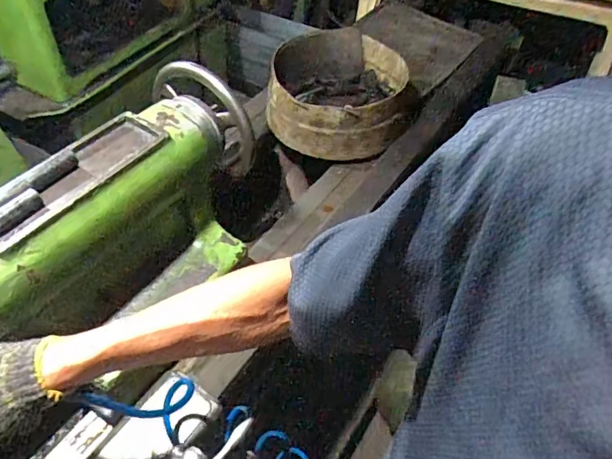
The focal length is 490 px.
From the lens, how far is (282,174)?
3.736 ft

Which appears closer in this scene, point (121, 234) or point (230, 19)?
point (121, 234)

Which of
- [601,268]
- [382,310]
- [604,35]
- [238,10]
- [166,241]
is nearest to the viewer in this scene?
[601,268]

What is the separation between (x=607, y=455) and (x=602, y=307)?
0.063 metres

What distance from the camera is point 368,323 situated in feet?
1.296

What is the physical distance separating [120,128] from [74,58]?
1.157 metres

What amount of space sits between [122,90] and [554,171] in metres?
1.598

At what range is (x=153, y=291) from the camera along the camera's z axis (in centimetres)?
70.4

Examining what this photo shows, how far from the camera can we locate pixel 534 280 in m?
0.254

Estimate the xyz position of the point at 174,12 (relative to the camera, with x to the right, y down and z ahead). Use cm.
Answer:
(-54.8, -90.0, 201.3)

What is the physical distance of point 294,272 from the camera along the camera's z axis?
0.441 meters

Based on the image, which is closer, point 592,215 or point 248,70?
point 592,215

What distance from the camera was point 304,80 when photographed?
1.136 meters

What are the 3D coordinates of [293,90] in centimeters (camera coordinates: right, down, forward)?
(-3.0, -32.1, 113.7)

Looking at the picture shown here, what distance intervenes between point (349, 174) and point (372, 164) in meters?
0.057

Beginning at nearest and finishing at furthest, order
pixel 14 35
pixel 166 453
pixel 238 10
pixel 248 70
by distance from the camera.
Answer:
pixel 166 453 → pixel 14 35 → pixel 238 10 → pixel 248 70

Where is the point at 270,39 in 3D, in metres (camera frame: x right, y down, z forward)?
(-0.163, -0.854, 2.199)

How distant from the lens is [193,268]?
0.737 meters

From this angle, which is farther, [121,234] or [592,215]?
[121,234]

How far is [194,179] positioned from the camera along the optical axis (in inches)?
27.12

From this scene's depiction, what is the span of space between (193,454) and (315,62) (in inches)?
35.13

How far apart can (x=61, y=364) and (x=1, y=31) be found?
54.86 inches

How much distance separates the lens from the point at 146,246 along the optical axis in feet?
2.220
